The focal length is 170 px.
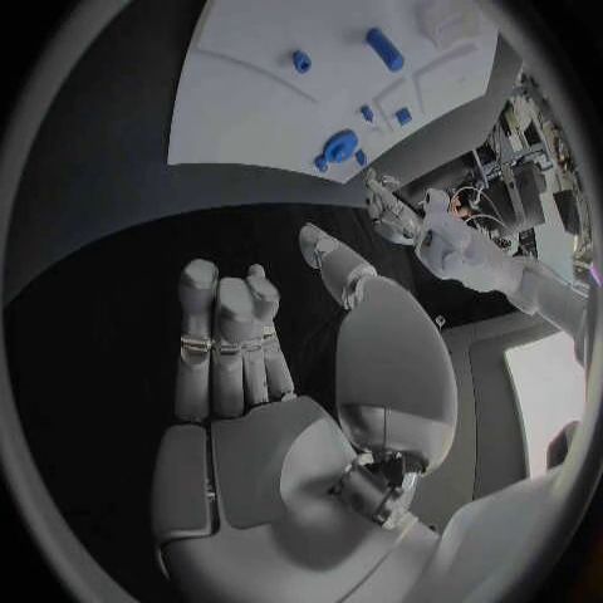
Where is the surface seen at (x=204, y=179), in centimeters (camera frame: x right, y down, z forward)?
(-12.8, -13.6, 19.0)

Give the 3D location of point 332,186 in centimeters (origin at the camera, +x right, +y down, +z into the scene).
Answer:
(9.5, -24.2, 40.0)

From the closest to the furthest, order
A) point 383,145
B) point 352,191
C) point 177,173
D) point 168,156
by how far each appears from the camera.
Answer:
point 168,156
point 177,173
point 383,145
point 352,191

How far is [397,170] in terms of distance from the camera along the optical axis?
0.44 metres

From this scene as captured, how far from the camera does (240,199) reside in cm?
28.1

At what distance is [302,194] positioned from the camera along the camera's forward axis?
0.38 meters

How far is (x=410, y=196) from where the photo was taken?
4.040 ft

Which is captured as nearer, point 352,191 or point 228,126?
point 228,126

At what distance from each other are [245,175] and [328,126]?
0.452 feet

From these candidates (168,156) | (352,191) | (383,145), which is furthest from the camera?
(352,191)

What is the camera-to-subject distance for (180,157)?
134 millimetres

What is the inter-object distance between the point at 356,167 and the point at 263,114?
0.913 feet

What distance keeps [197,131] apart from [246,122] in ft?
0.17

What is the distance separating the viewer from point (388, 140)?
25.3 cm

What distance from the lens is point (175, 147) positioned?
11.9 cm

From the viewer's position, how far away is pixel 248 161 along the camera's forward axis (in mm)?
198

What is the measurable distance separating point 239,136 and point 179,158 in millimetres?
71

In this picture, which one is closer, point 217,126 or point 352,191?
point 217,126

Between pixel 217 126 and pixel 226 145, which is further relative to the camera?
pixel 226 145

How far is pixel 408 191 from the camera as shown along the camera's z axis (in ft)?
3.99

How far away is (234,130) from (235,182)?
0.10 m

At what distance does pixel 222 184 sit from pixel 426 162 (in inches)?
26.26

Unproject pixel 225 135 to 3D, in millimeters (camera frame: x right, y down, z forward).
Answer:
(-78, -146, 141)
